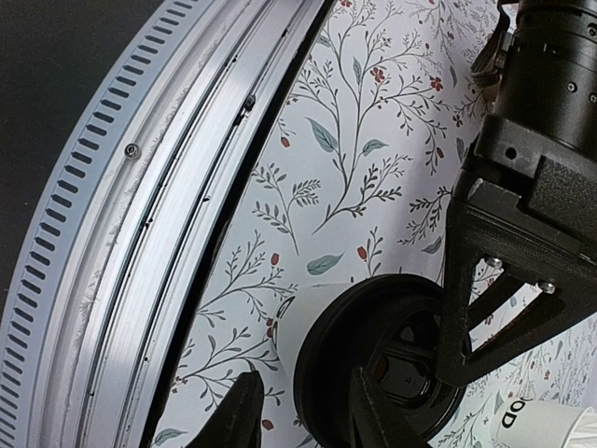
Prompt: Give the depth of the black lid near (x=373, y=350) relative to the camera. (in inches)
Response: 4.5 inches

Prompt: Using depth, how far is the metal rail near (x=141, y=215) from the black lid near (x=373, y=350), in inches?
Response: 6.6 inches

Prompt: Work out how far the metal rail near (x=141, y=215) is from the camera's viewpoint. (in inches)
Response: 7.8 inches

Prompt: Point (x=384, y=39) — depth, in inches?
Response: 11.1 inches

Prompt: Point (x=484, y=324) or point (x=550, y=299): which one is nearer the camera?
Response: Point (x=550, y=299)

Prompt: Who's closer to the camera, point (x=490, y=110) or point (x=312, y=290)?
Response: Point (x=312, y=290)

Prompt: What depth would a depth sensor at the camera report for point (x=194, y=151), in inches?
Response: 8.4 inches

Prompt: Find the depth of point (x=204, y=242). (in inches)
Response: 8.3 inches

